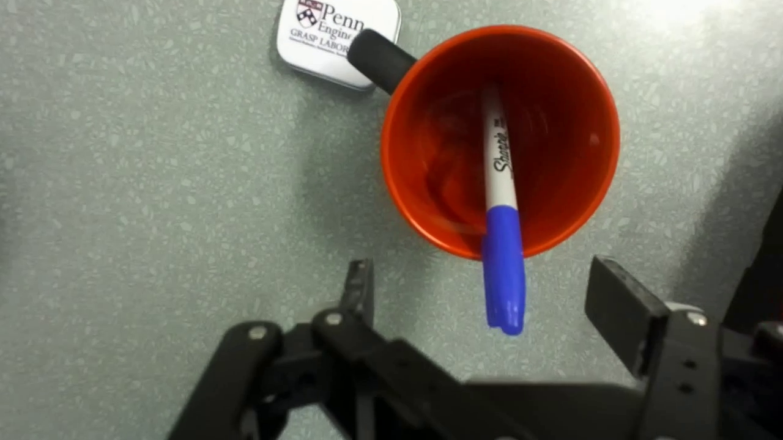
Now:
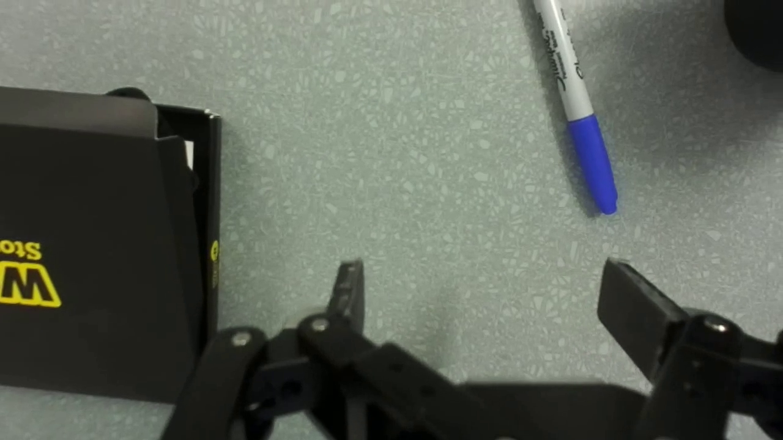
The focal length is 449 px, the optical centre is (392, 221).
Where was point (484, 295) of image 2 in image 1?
[179, 326]
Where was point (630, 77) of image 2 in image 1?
[315, 173]
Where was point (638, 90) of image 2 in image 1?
[321, 185]
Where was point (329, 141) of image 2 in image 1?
[59, 165]
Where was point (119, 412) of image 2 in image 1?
out of view
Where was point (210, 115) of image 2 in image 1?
out of view
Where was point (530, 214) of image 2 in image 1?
[223, 266]
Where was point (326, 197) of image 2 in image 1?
[52, 211]
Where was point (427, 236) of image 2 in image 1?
[135, 264]
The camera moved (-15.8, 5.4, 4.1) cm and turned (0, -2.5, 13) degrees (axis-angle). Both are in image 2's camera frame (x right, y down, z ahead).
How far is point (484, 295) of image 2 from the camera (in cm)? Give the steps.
In image 1: (179, 326)
Lens distortion: small
With the camera's turn undone = (179, 326) rotated by (0, 2.5, -13) degrees = (231, 366)
Parallax in x = 231 − 484 = -253 px
Pixels from centre = 231 − 392 = -161 px
Depth = (focal length × move right − pixels from centre × move ahead) / parallax = (449 × (-15.8) − (-161) × 4.1) / (-253) = (-7094.2 − (-660.1)) / (-253) = -6434.1 / (-253) = 25.4 cm
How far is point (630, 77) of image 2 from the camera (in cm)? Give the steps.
In image 1: (315, 173)
Lens distortion: small
With the camera's turn undone = (315, 173) rotated by (0, 2.5, -13) degrees = (326, 190)
Parallax in x = 326 − 630 = -304 px
Pixels from centre = 326 − 392 = -66 px
Depth = (focal length × move right − pixels from centre × move ahead) / parallax = (449 × (-15.8) − (-66) × 4.1) / (-304) = (-7094.2 − (-270.6)) / (-304) = -6823.6 / (-304) = 22.4 cm
